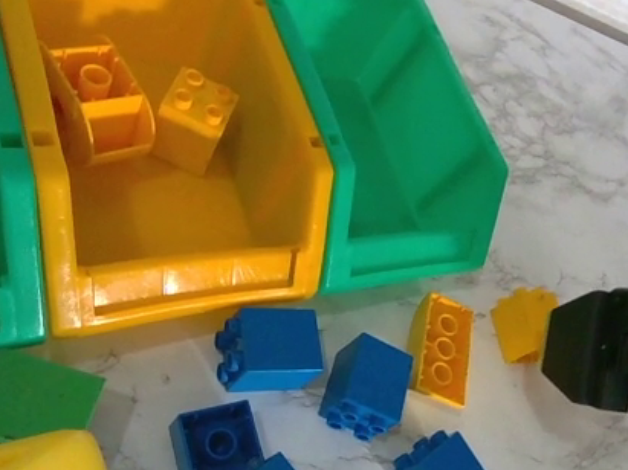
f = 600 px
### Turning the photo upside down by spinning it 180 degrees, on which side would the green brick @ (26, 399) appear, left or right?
right

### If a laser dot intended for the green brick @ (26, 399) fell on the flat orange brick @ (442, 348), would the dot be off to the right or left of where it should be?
right

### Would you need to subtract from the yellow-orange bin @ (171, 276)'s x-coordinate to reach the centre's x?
no

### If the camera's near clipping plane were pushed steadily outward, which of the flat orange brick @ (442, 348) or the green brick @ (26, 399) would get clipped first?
the green brick

